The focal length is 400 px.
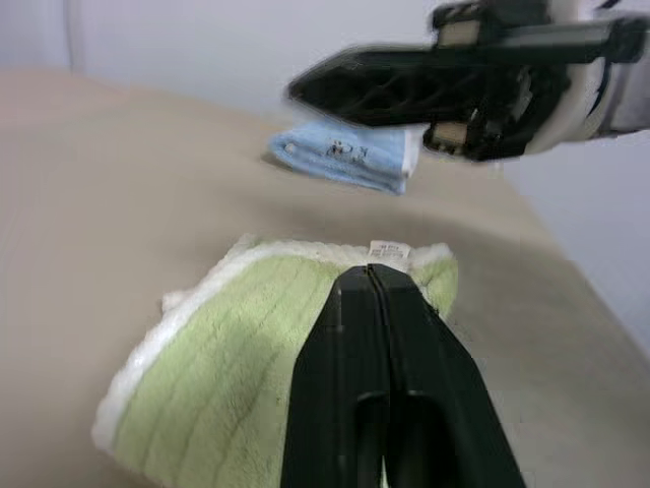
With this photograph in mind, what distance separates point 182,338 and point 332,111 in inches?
4.14

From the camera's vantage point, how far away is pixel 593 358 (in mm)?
243

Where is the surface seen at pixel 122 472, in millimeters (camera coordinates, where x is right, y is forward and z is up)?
(-65, 127, -73)

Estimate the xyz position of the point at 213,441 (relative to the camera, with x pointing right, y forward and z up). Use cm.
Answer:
(-3.6, 13.0, -6.4)

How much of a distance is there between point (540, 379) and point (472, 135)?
0.15 metres

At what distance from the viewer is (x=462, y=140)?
15.8 cm

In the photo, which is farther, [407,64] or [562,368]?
[562,368]

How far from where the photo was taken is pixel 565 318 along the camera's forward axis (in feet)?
0.90

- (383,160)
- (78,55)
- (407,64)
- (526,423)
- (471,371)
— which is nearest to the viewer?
(471,371)

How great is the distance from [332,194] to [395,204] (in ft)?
0.21

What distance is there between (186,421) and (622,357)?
260mm

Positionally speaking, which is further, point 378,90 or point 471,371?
point 378,90

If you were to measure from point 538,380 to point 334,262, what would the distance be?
0.13 metres

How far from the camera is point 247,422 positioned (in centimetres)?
13.5

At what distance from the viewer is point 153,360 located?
15.2 cm

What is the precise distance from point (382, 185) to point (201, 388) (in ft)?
1.00

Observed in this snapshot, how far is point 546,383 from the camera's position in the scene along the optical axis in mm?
215

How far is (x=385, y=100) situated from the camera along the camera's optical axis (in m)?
0.14

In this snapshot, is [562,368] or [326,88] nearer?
[326,88]

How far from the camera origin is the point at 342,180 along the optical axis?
1.340 ft

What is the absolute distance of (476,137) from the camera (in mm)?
155

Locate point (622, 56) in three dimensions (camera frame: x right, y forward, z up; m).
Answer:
(0.101, 0.135, 0.065)

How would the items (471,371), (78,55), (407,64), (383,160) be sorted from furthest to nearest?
1. (78,55)
2. (383,160)
3. (407,64)
4. (471,371)
